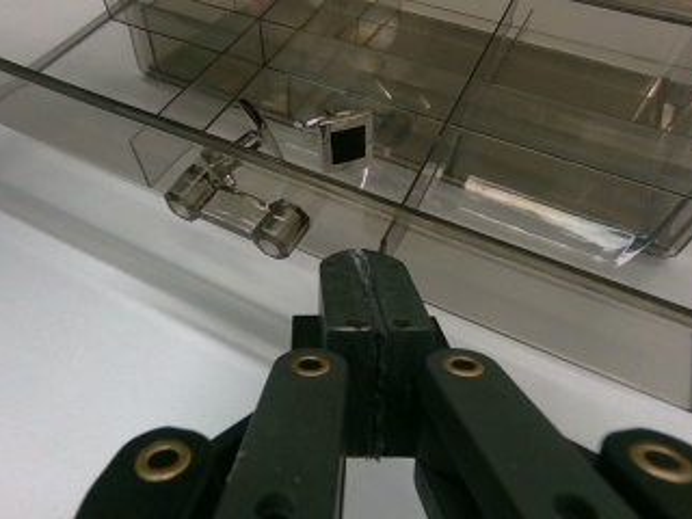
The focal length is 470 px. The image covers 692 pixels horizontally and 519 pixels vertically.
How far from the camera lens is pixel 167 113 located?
201 mm

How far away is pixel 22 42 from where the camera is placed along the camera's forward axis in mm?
153

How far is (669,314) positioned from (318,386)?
0.062 m

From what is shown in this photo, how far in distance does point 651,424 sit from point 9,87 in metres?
0.199

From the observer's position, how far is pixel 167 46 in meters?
0.199

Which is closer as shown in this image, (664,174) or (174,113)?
(664,174)

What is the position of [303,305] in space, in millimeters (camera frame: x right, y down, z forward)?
(-13, 14, 145)

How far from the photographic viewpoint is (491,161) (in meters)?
0.174

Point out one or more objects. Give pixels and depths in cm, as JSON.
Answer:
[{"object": "open drawer", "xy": [552, 297], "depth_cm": 9.3}]

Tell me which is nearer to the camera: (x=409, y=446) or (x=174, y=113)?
(x=409, y=446)

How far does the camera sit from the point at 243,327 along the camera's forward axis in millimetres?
139

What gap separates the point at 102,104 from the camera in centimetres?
11.2

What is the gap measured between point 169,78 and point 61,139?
3.48 inches

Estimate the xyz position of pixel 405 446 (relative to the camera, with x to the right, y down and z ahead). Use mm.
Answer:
(10, 31, 78)

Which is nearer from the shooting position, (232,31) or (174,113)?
(232,31)

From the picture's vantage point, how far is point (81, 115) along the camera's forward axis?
120 millimetres

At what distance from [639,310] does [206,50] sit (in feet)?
0.592

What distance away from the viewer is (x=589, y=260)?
16.8cm
